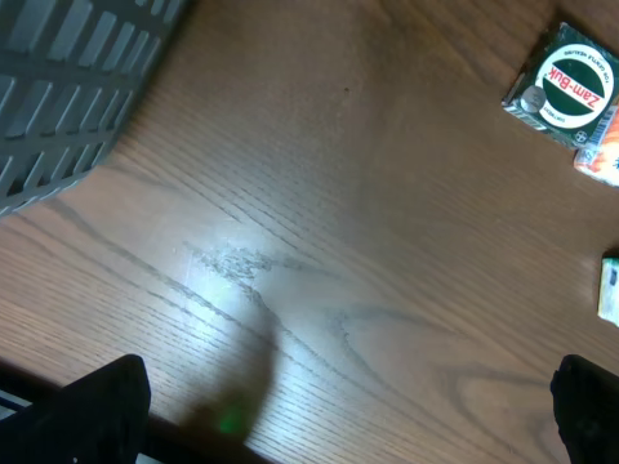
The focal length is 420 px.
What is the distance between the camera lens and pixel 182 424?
0.374 metres

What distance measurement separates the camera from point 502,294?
1.090 ft

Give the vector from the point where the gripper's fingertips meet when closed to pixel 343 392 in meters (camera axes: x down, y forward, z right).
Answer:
(0.105, 0.264, 0.022)

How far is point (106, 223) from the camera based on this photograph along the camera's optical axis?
33.7cm

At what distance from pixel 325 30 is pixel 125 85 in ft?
0.454

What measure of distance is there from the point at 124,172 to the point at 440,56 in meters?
0.249

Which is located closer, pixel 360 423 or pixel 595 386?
pixel 595 386

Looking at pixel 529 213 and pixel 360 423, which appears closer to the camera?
pixel 529 213

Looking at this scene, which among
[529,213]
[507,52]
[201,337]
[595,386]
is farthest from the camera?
[201,337]

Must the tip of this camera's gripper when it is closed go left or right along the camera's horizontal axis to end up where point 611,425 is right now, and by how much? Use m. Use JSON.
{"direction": "right", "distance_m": 0.044}

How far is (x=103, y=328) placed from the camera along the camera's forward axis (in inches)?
14.07

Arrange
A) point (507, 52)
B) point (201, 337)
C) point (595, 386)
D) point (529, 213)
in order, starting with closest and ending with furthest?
1. point (595, 386)
2. point (507, 52)
3. point (529, 213)
4. point (201, 337)

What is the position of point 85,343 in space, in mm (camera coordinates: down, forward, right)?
(92, 361, -184)

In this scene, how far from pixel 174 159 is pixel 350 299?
174mm

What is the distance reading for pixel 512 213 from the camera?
0.317 meters

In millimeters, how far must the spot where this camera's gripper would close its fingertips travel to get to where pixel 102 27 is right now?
202

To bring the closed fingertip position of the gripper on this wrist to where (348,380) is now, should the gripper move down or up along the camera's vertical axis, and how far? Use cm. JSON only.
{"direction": "down", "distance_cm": 9.4}

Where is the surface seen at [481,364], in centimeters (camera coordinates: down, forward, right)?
(11.4, 34.7, 14.8)

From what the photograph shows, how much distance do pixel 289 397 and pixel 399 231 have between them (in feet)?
0.565

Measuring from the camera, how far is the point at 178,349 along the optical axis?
35.8 cm

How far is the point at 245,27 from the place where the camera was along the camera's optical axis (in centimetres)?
29.9

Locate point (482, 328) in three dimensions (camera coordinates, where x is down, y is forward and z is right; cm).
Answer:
(8.1, 34.0, 14.6)

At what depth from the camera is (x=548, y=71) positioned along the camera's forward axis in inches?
10.64

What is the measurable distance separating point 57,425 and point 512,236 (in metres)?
0.322

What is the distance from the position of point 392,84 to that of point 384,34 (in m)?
0.035

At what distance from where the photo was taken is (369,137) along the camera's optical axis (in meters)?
0.311
